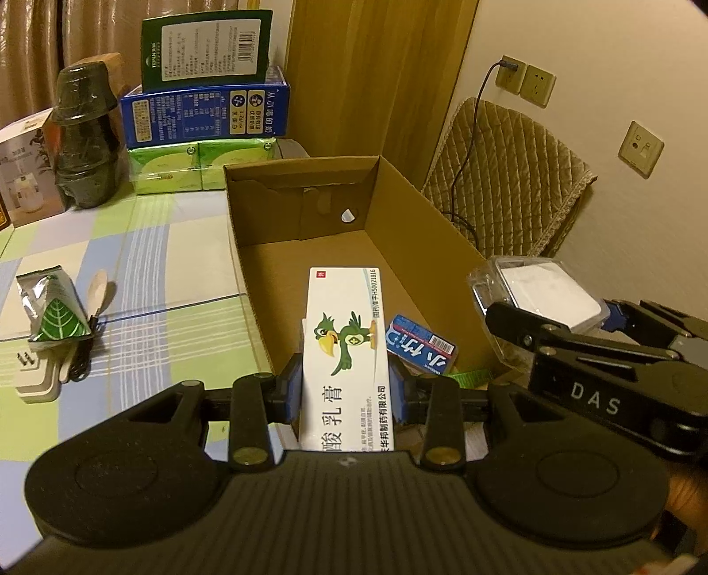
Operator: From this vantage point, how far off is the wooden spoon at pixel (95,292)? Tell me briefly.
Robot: 32.7 cm or so.
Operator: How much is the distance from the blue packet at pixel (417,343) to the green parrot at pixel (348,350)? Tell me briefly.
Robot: Best guess: 20.6 cm.
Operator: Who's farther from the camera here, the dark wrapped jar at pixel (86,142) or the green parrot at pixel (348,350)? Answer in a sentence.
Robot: The dark wrapped jar, it's more distant.
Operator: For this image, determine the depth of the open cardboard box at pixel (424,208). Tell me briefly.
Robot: Maybe 36.3 cm.
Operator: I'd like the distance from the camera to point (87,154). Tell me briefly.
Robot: 38.4 cm.
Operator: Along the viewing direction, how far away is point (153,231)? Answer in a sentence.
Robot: That's 44.0 cm.
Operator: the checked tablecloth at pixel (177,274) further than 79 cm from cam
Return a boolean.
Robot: False
